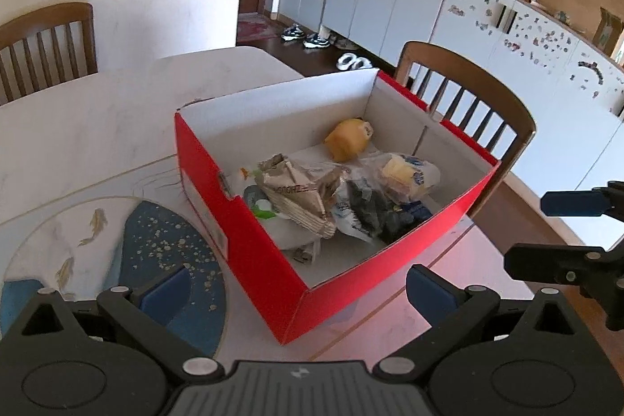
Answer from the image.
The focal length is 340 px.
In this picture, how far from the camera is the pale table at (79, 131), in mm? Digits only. 410
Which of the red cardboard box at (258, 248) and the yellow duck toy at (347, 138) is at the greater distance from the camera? yellow duck toy
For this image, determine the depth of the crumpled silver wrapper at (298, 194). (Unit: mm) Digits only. 290
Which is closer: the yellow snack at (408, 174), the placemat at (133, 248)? placemat
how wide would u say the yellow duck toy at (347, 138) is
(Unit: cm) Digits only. 6.7
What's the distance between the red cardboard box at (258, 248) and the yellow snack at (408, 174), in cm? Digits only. 20.5
